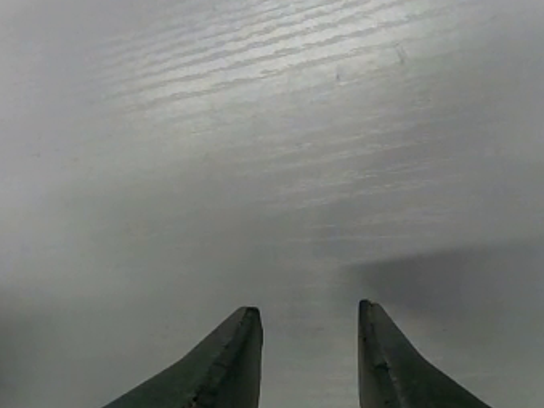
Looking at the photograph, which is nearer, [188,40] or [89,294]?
[188,40]

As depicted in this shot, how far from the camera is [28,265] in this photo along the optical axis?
0.22 metres

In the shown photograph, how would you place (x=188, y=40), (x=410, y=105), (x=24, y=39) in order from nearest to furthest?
1. (x=410, y=105)
2. (x=188, y=40)
3. (x=24, y=39)

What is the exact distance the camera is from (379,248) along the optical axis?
0.554ft

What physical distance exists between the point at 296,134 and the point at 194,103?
3.1cm

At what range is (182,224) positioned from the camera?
19.2cm

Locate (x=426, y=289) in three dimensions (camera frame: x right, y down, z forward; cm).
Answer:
(4.1, 2.3, 16.6)

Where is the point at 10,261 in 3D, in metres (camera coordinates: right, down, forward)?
(-0.089, 0.020, 0.225)

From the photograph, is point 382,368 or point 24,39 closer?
point 382,368

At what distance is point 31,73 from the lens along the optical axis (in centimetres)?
20.1

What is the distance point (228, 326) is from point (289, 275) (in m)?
0.06

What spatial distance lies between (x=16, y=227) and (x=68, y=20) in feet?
0.24

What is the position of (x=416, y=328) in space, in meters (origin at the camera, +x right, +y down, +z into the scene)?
(0.040, 0.034, 0.170)

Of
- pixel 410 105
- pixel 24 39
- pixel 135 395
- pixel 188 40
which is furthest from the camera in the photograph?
pixel 24 39

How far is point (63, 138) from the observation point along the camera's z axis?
0.20m

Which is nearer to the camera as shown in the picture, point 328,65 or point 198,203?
point 328,65

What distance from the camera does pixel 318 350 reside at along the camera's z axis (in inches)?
7.25

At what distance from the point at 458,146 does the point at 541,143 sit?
0.065 ft

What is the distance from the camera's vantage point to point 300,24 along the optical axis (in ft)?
0.54

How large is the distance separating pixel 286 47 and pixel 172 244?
0.227 feet

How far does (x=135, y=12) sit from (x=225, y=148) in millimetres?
45

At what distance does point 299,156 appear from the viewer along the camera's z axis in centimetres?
17.2

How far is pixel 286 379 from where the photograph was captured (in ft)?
0.63
